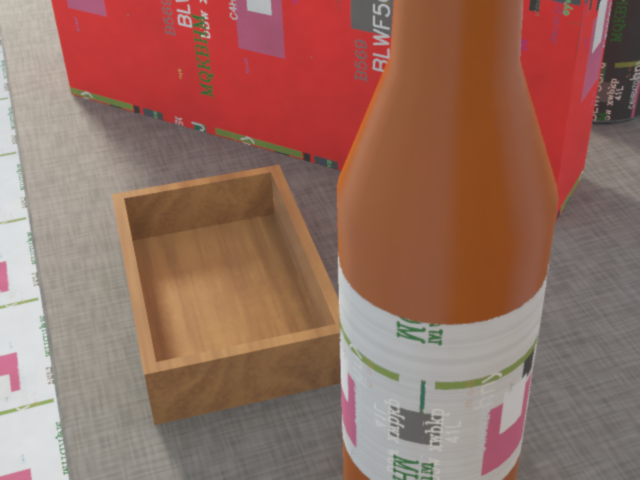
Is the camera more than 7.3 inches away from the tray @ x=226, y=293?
Yes.
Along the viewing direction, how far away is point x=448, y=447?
Approx. 11.1 inches.
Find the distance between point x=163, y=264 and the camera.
Approx. 17.8 inches.
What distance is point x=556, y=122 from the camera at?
Approx. 17.1 inches.
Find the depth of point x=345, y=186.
Approx. 10.0 inches.
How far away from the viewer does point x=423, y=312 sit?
Approx. 9.9 inches.
